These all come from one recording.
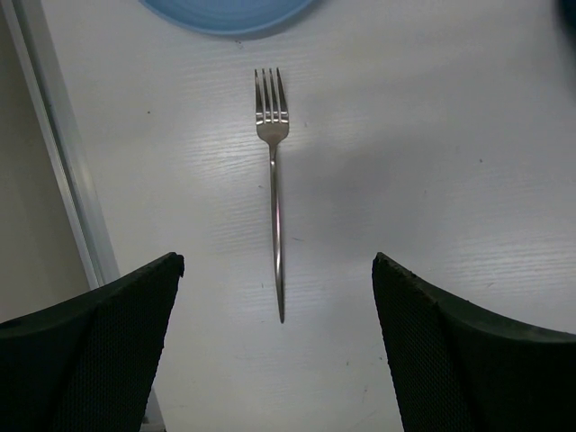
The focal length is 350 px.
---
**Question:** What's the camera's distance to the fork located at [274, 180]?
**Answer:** The distance between the camera and the fork located at [274, 180] comes out to 302 millimeters.

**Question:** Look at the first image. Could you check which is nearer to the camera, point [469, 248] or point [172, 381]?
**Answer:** For point [469, 248] versus point [172, 381], closer to the camera is point [469, 248].

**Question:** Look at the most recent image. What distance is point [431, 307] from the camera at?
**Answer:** Looking through the camera, point [431, 307] is about 89 millimeters away.

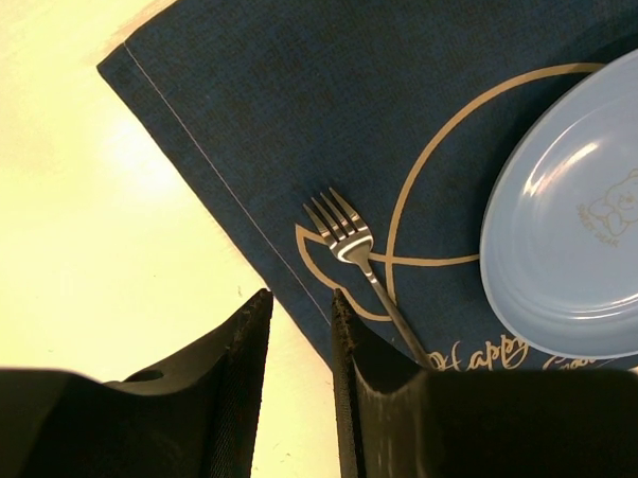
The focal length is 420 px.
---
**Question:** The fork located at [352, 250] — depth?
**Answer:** The fork located at [352, 250] lies at roughly 258 millimeters from the camera.

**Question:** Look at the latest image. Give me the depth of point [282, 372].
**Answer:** The camera sees point [282, 372] at a depth of 302 millimeters.

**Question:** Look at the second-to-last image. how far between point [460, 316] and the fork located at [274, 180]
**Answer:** Point [460, 316] and the fork located at [274, 180] sit about 233 millimeters from each other.

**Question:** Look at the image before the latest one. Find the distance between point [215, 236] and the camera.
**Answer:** Point [215, 236] has a depth from the camera of 320 millimeters.

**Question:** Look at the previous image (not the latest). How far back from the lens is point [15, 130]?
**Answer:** Judging by eye, point [15, 130] is 310 millimeters from the camera.

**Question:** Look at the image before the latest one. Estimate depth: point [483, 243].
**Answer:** The picture puts point [483, 243] at a depth of 303 millimeters.

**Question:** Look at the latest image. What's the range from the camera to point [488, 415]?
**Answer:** Measured from the camera, point [488, 415] is 32 millimeters away.

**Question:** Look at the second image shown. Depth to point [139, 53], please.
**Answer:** The camera depth at point [139, 53] is 204 millimeters.

